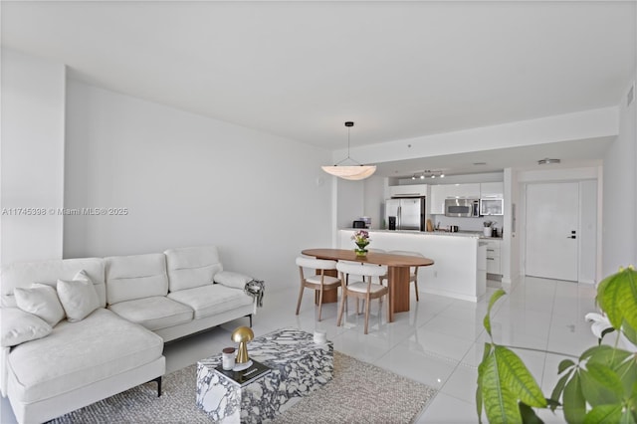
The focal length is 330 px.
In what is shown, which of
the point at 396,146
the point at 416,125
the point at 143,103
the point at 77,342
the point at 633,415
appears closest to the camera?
the point at 633,415

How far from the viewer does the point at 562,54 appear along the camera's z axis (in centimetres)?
259

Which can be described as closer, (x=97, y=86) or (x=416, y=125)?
(x=97, y=86)

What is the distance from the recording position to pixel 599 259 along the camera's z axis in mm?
6250

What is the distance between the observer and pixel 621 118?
3553mm

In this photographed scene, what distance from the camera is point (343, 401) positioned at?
2.33 m

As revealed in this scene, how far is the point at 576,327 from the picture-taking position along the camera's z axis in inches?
152

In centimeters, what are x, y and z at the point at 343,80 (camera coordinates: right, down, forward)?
(25, -128, 315)

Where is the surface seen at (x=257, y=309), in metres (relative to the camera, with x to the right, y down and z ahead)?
(-0.79, 1.25, 4.19)

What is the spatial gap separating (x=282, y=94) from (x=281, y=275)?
10.1 ft

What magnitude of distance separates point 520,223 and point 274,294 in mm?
5571

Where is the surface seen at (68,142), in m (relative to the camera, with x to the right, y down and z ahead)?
(-2.53, -0.70, 3.29)

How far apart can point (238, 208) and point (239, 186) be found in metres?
0.33

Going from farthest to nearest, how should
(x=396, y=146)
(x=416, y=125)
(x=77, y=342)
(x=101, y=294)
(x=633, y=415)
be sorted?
(x=396, y=146), (x=416, y=125), (x=101, y=294), (x=77, y=342), (x=633, y=415)

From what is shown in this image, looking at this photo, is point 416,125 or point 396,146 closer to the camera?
point 416,125

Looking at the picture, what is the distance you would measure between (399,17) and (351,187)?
4.88 meters

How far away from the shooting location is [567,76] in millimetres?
2990

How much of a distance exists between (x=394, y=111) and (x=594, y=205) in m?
5.18

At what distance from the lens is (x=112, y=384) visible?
2129mm

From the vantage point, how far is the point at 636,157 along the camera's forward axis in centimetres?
291

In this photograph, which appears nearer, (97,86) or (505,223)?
(97,86)

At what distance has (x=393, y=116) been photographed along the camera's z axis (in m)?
4.30

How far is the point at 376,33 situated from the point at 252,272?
3.78 metres
